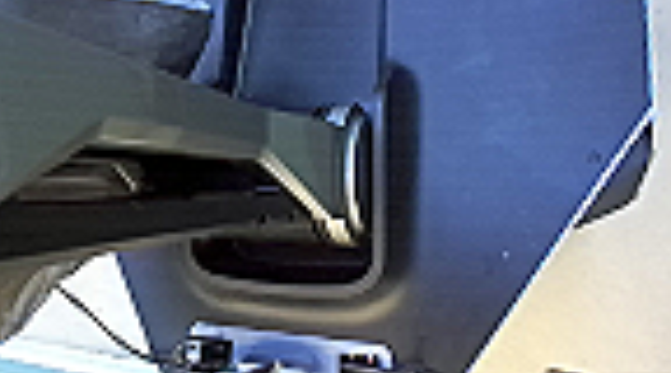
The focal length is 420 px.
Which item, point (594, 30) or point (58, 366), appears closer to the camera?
point (594, 30)

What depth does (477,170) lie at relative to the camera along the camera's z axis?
14.44 inches

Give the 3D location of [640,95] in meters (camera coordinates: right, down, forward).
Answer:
(0.253, -0.076, 0.336)

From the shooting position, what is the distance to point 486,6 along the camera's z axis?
1.241 ft

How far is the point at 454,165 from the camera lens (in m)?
0.372

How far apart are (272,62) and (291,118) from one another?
0.232 m

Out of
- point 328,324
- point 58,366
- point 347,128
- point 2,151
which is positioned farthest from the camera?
point 58,366

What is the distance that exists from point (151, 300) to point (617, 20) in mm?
536

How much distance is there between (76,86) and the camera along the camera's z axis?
14.4 cm

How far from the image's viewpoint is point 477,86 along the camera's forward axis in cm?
37.4

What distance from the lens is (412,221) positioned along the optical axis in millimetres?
376

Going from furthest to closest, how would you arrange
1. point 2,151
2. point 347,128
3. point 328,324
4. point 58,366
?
point 58,366
point 328,324
point 347,128
point 2,151

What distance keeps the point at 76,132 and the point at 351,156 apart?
0.671ft

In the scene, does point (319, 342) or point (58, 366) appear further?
point (58, 366)

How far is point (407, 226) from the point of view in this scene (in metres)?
0.377

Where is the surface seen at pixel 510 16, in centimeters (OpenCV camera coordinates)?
(15.8, -15.4, 37.3)

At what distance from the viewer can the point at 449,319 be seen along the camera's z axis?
364mm

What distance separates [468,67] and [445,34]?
3.9 cm

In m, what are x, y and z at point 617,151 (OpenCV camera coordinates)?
(0.234, -0.029, 0.338)

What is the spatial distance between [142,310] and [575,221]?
1.489 ft

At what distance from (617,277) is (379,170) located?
1.395 ft

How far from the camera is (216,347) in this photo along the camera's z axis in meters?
0.433

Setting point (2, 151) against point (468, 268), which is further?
point (468, 268)
